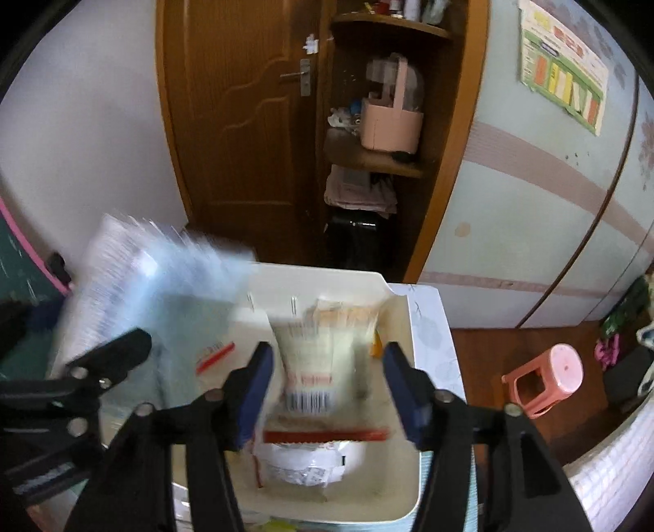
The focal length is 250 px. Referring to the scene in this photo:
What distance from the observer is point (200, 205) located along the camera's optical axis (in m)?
1.389

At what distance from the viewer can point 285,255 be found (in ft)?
4.472

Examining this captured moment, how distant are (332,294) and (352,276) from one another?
38 mm

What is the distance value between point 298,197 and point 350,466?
52.24 inches

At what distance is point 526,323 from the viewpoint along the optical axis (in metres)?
1.049

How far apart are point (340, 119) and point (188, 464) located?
42.63 inches

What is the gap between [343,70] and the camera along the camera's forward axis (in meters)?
0.796

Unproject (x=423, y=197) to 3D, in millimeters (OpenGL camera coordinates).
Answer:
(272, 237, -644)

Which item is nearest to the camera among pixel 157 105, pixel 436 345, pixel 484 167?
pixel 436 345

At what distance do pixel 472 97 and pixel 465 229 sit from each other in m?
0.407

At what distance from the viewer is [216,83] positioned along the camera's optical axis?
2.742ft

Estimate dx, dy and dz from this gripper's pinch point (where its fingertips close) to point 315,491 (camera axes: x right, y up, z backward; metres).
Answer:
(-0.013, -0.171, -0.053)

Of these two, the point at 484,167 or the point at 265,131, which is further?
the point at 265,131

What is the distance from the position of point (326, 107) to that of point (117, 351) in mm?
1196

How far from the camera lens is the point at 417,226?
699 millimetres

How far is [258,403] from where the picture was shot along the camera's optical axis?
8.8 centimetres

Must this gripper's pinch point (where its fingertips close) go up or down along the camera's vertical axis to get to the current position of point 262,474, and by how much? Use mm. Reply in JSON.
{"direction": "down", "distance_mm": 153}

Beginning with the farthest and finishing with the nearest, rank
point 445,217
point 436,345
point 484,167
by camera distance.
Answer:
point 445,217 → point 484,167 → point 436,345

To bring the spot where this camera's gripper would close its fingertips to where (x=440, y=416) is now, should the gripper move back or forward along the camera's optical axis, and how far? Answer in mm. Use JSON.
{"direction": "back", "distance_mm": 62}

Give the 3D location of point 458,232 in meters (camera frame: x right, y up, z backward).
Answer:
(0.403, 0.152, -0.686)

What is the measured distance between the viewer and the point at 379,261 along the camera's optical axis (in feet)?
3.604

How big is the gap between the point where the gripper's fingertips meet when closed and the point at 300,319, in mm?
207

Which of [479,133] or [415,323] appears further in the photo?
[479,133]

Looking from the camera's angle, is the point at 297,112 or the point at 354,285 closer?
the point at 354,285

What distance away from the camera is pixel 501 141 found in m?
0.451

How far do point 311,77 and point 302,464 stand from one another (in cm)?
125.6

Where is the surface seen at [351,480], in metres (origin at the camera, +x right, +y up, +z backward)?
(0.024, -0.202, -0.194)
